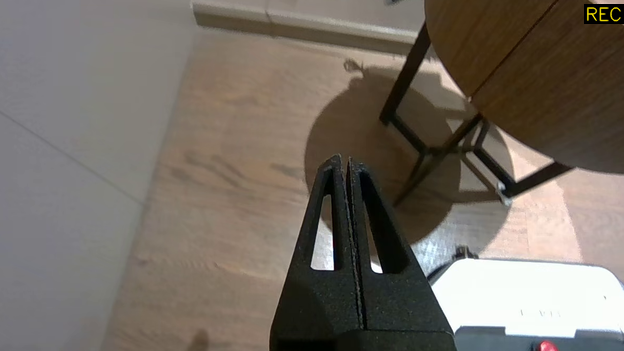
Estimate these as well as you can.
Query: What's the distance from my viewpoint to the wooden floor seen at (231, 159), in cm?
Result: 79 cm
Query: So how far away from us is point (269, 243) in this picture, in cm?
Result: 74 cm
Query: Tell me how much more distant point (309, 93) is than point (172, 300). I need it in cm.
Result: 15 cm
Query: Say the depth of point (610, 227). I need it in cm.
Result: 79 cm
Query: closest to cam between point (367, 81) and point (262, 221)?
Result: point (262, 221)
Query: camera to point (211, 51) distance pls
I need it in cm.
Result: 89 cm
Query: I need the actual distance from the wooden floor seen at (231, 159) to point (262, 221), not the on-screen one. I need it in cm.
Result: 16 cm
